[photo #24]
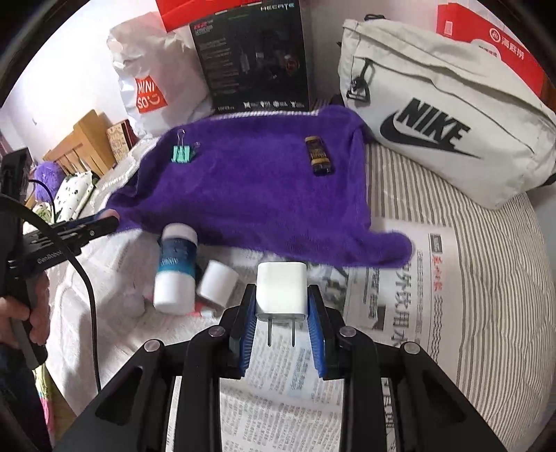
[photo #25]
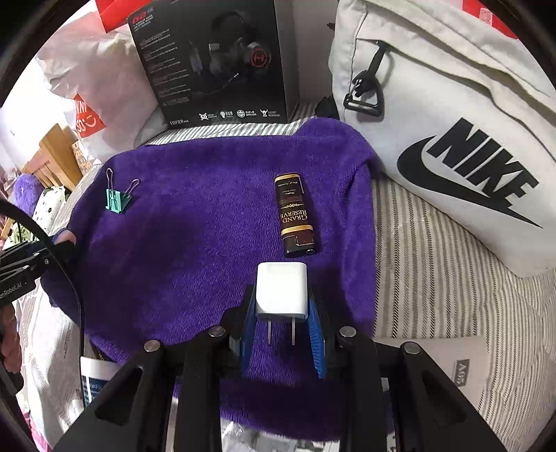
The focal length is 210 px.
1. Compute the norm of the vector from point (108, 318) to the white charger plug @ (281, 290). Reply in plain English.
The distance from point (108, 318) to the white charger plug @ (281, 290) is 165 mm.
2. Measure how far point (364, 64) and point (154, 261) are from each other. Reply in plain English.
A string stretched from point (364, 64) to point (154, 261) would measure 242 mm.
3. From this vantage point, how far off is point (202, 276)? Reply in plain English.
From the viewpoint of this photo, point (202, 276) is 151 mm away.
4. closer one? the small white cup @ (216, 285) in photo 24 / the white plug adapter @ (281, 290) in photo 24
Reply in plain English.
Between the small white cup @ (216, 285) in photo 24 and the white plug adapter @ (281, 290) in photo 24, the one more in the foreground is the white plug adapter.
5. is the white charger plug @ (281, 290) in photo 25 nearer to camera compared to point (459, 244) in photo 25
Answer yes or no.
Yes
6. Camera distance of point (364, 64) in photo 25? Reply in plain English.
The camera is separated from point (364, 64) in photo 25 by 120 mm.
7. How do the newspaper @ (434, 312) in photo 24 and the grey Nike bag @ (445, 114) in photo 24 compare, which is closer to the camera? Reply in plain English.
The newspaper @ (434, 312) in photo 24 and the grey Nike bag @ (445, 114) in photo 24 differ in depth, and the closer of them is the newspaper.
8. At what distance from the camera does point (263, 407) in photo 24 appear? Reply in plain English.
Looking through the camera, point (263, 407) in photo 24 is about 124 mm away.
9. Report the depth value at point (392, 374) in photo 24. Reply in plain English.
The depth of point (392, 374) in photo 24 is 62 mm.
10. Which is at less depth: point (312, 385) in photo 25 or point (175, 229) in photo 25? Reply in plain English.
Of point (312, 385) in photo 25 and point (175, 229) in photo 25, nearest the camera position is point (312, 385) in photo 25.
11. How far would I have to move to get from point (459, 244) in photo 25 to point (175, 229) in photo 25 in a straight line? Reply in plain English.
The real-world distance between point (459, 244) in photo 25 and point (175, 229) in photo 25 is approximately 261 mm.
